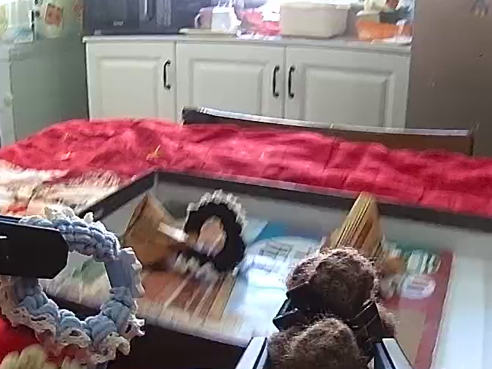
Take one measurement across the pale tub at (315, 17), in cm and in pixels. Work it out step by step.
Physical size ~ 24.9 cm
Edges: (279, 18), (347, 21)
Apparent size = sqrt((347 - 279)**2 + (21 - 18)**2) = 68 px
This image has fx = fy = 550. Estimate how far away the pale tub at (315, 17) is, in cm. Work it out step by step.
Distance = focal length * physical size / apparent size = 550 * 24.9 / 68 = 201.4 cm
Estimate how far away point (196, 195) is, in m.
0.481
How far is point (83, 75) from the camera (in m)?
2.221
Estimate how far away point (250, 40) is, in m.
1.876
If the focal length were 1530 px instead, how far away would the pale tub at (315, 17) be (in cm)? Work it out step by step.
Distance = focal length * physical size / apparent size = 1530 * 24.9 / 68 = 560.2 cm
